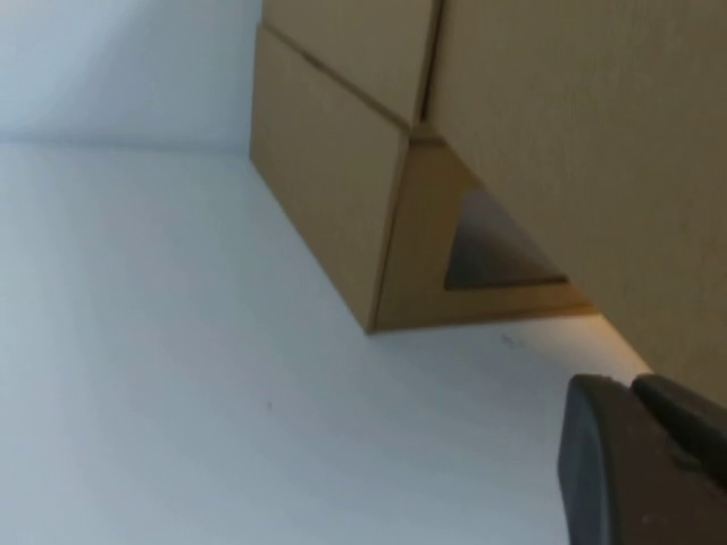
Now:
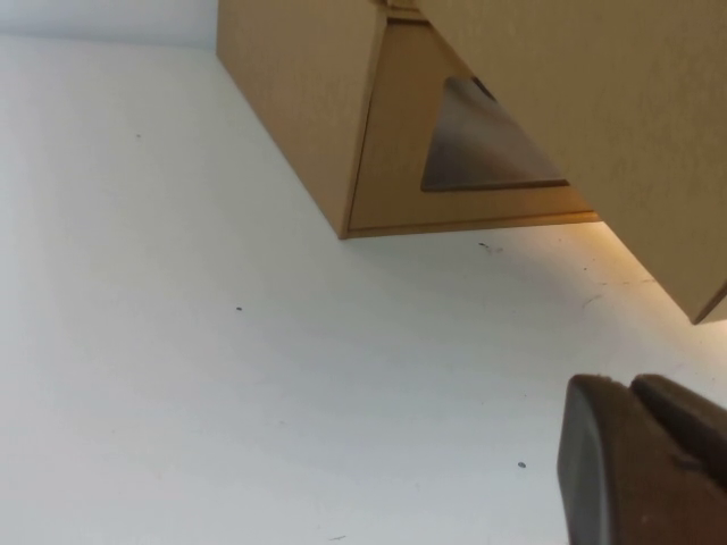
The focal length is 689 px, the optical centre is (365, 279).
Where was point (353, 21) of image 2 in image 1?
[379, 141]
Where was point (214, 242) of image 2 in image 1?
[251, 338]
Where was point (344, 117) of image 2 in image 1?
[371, 224]
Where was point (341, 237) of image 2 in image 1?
[368, 332]
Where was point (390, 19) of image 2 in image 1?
[411, 141]
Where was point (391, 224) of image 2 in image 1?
[414, 319]
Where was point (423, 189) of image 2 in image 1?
[445, 287]
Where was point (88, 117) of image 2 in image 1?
[135, 221]
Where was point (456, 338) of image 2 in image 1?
[477, 430]
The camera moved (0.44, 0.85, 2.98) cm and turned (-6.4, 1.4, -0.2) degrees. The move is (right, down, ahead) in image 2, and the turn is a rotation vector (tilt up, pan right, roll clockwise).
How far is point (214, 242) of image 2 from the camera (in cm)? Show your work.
Same point in image 1: (251, 338)
Lens distortion: small
With the camera's turn undone = (251, 338) rotated by (6.4, -1.4, 0.2) degrees = (234, 261)
Parallax in x = 234 - 214 = 20 px
Pixels from centre = 234 - 365 = -131 px
Depth = (focal length * move right - pixels from centre * move ahead) / parallax = (689 * 0.44 - (-131) * 2.98) / 20 = (303.16 - (-390.38)) / 20 = 693.54 / 20 = 34.7 cm
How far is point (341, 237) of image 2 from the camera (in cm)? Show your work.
Same point in image 1: (368, 332)
Lens distortion: small
With the camera's turn undone = (368, 332) rotated by (6.4, -1.4, 0.2) degrees = (351, 255)
Parallax in y = 255 - 237 = 18 px
Pixels from centre = 255 - 279 = -24 px
Depth = (focal length * move down - pixels from centre * move ahead) / parallax = (689 * 0.85 - (-24) * 2.98) / 18 = (585.65 - (-71.52)) / 18 = 657.17 / 18 = 36.5 cm
